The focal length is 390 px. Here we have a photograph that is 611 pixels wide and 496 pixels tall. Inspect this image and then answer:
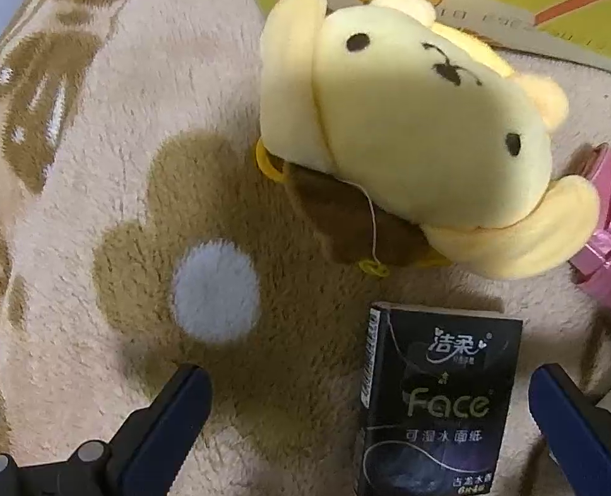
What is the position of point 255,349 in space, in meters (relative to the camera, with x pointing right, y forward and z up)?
(-0.018, 0.133, -0.035)

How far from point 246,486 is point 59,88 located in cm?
21.5

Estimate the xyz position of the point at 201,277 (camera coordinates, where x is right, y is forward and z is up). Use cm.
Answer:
(-3.8, 13.7, -1.0)

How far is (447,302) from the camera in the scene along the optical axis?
125 mm

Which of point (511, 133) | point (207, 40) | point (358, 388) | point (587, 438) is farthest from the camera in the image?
point (207, 40)

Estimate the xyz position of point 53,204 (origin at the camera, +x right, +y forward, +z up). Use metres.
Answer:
(-0.120, 0.155, 0.021)

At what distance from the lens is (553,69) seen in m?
0.122

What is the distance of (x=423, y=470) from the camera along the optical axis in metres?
0.102

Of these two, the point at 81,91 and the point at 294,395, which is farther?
the point at 81,91

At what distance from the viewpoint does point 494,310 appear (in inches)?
4.81

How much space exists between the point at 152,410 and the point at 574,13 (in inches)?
6.75

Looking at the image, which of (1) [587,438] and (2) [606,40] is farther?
(2) [606,40]

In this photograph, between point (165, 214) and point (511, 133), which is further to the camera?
point (165, 214)

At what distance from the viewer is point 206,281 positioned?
13.7 centimetres

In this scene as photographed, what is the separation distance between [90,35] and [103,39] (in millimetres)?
16

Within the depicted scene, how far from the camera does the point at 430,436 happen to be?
0.103m

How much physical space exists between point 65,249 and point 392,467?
0.507 ft

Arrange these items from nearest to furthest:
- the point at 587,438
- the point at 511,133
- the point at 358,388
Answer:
the point at 587,438, the point at 511,133, the point at 358,388

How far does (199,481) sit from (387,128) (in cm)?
14.5

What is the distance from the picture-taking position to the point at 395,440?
10.4cm

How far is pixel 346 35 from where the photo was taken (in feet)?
0.291

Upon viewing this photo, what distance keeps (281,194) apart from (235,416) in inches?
3.21

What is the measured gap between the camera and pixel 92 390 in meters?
0.142
